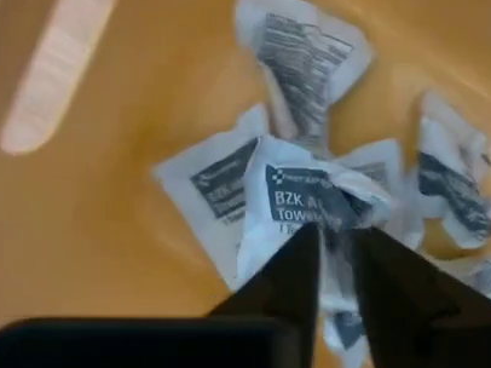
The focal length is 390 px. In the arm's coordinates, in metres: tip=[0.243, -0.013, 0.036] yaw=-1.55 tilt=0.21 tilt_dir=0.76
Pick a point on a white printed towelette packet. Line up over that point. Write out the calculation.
White printed towelette packet: at (312, 196)
Where the gripper would land: (337, 213)
Gap right in the image ~ -0.008 m
Gap up in the image ~ 0.005 m
Image right, in the arm's axes = (cos(yaw), sin(yaw)) = (cos(-1.55), sin(-1.55)) = (0.021, -1.000)
Image up, in the arm's axes = (-sin(yaw), cos(yaw)) = (1.000, 0.021)
Move = gap right * image right + gap up * image up = -0.008 * (0.021, -1.000) + 0.005 * (1.000, 0.021) = (0.005, 0.008) m
Target = tip + move = (0.243, -0.013) + (0.005, 0.008) = (0.248, -0.005) m
Distance to move = sqrt(0.005**2 + 0.008**2) = 0.009 m
Lined up before the move (within 0.02 m)? 0.009 < 0.02, so yes
